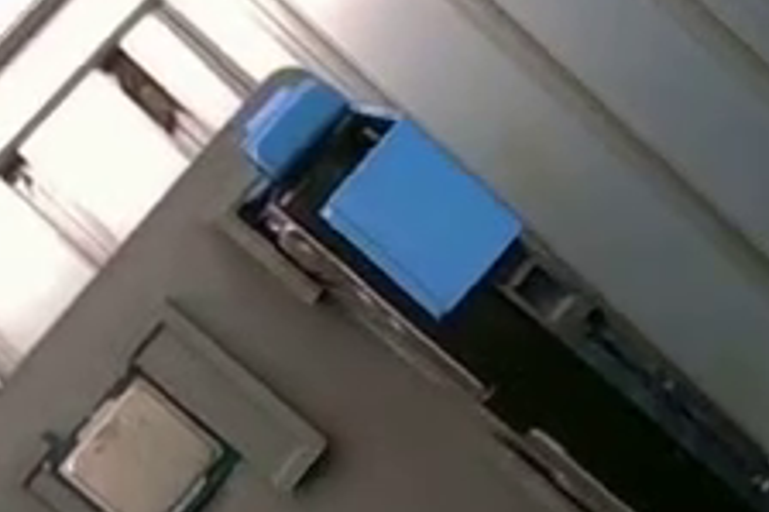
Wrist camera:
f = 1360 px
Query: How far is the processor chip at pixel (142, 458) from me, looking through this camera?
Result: 0.354 m
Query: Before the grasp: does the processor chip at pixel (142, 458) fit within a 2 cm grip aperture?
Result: no
